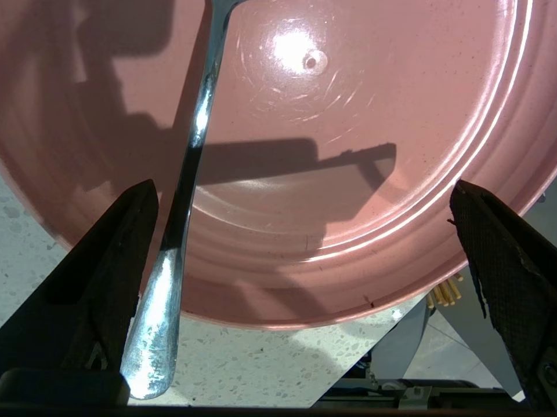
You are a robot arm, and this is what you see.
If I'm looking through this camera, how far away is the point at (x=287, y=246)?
16.4 centimetres
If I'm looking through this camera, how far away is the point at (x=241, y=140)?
14.3 centimetres
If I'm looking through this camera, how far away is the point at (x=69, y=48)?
11.5 centimetres
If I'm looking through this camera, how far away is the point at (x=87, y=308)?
7.3 centimetres
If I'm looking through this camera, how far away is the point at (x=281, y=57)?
13.3 centimetres
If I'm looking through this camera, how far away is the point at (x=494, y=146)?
15.7 centimetres
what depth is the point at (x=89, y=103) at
12.3 centimetres
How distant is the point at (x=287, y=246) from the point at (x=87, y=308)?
10.0 centimetres
